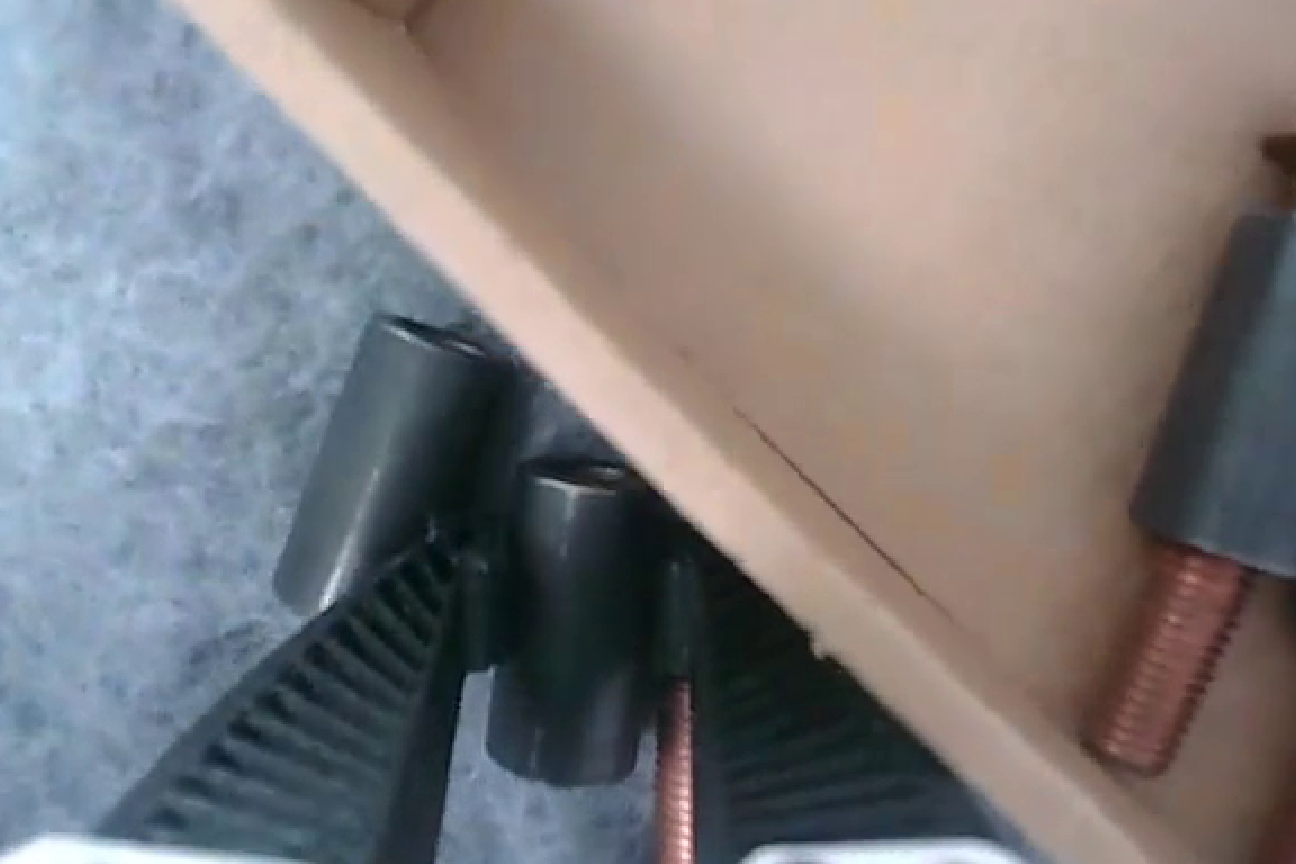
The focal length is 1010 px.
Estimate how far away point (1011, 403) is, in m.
0.11
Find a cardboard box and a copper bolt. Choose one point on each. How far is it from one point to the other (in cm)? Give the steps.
Cardboard box: at (838, 158), depth: about 11.1 cm
Copper bolt: at (1191, 606), depth: about 10.2 cm
Gap across the image: about 5.7 cm
Depth gap = 11.1 - 10.2 = 0.9 cm
Distance = sqrt(gap across the image^2 + depth gap^2) = sqrt(5.7^2 + 0.9^2) = 5.8 cm
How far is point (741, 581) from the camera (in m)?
0.12
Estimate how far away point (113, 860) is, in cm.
7.4
